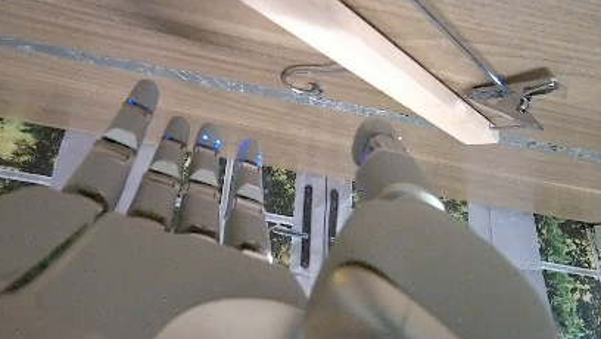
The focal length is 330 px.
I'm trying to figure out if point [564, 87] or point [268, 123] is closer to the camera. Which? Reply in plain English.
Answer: Going with point [564, 87].
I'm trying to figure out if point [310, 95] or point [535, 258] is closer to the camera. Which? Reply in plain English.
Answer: Going with point [310, 95].
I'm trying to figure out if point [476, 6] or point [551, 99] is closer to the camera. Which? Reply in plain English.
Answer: Going with point [476, 6].
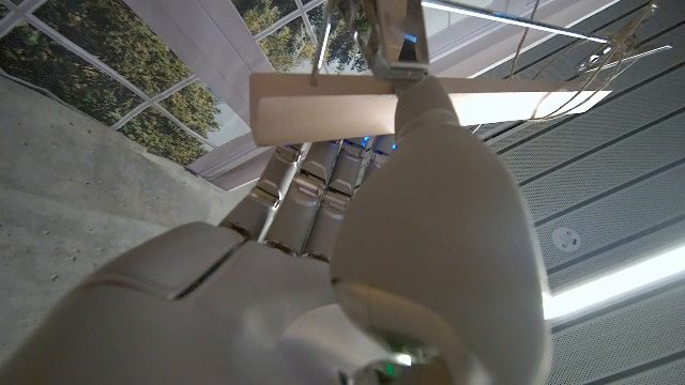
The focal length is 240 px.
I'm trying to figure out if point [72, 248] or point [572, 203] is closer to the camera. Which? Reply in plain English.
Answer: Going with point [72, 248].
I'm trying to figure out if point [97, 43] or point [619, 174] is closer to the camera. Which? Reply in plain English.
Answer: Going with point [97, 43].
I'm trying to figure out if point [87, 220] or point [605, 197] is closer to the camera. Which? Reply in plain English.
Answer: Going with point [87, 220].
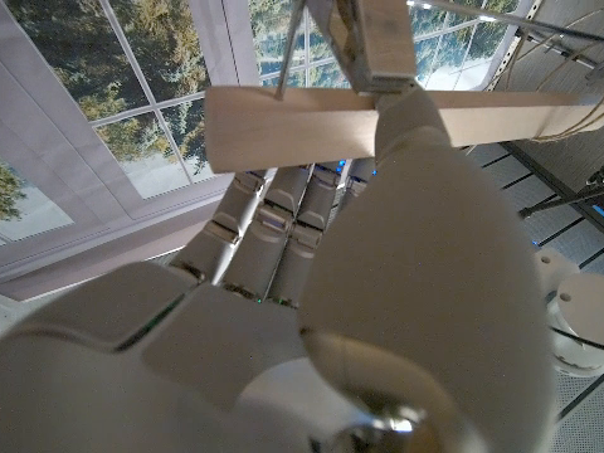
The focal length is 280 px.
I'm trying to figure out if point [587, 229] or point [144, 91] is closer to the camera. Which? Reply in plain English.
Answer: Going with point [144, 91].
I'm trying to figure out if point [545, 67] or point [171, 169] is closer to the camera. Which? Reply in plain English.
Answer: Going with point [171, 169].
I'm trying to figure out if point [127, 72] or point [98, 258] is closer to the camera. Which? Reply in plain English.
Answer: Going with point [127, 72].
